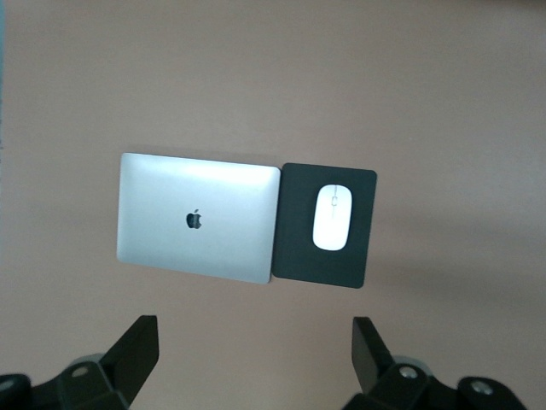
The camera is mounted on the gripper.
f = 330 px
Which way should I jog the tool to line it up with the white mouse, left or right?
right
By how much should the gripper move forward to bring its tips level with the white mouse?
approx. 0.400 m
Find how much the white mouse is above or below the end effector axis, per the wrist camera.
up by 0.044 m
